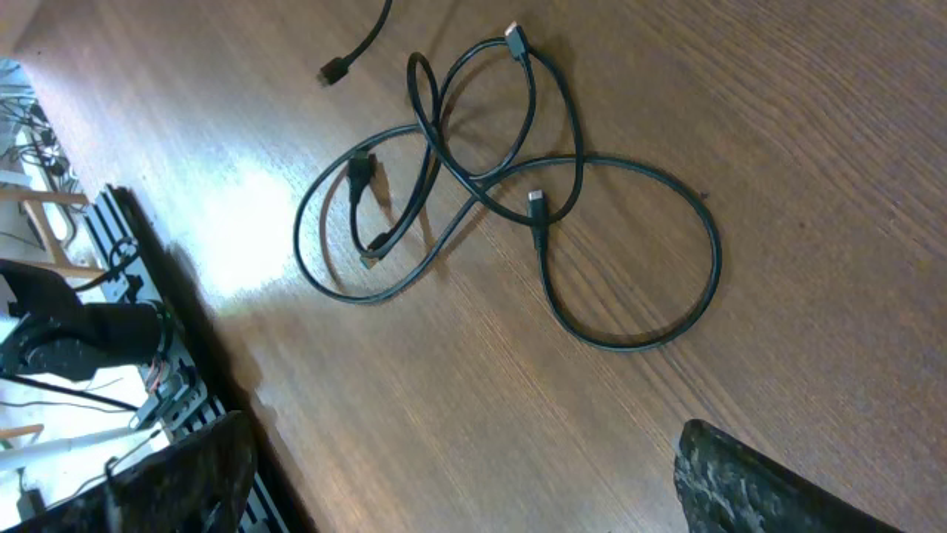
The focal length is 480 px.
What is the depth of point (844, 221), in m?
0.296
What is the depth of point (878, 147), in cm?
29.3
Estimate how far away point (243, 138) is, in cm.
50.3
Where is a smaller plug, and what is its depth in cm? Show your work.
Position in the image: (360, 171)
Opposite edges: (360, 151), (360, 199)
Size in pixels = 199 − 151 = 48 px
Physical size ≈ 4.3 cm
Depth = focal length × physical size ÷ size in pixels = 480 × 4.3 ÷ 48 = 43.0 cm
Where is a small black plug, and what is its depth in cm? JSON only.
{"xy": [333, 71], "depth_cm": 45.8}
